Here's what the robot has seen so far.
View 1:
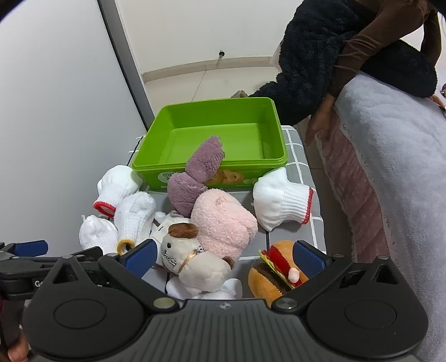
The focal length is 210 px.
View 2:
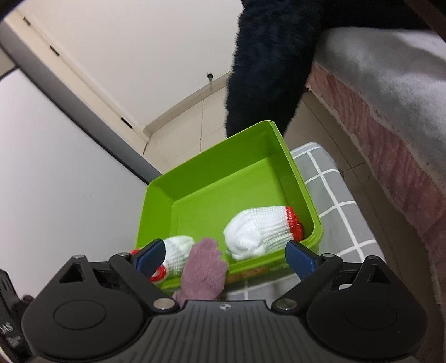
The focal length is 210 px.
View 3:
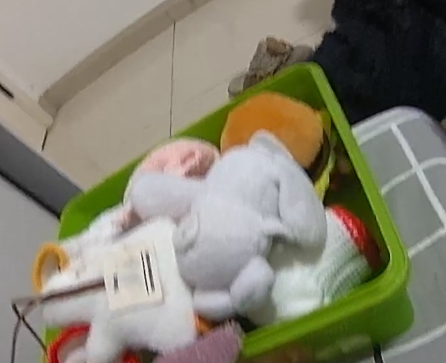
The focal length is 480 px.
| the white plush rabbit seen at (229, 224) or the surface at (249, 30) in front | the white plush rabbit seen at (229, 224) |
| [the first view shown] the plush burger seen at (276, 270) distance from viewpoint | 19.9 centimetres |
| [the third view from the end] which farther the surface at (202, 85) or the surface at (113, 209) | the surface at (202, 85) |
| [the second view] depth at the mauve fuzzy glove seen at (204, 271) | 18.1 centimetres |
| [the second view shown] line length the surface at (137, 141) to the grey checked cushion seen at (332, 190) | 161.5 centimetres |
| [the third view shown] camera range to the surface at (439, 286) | 22.8 centimetres |
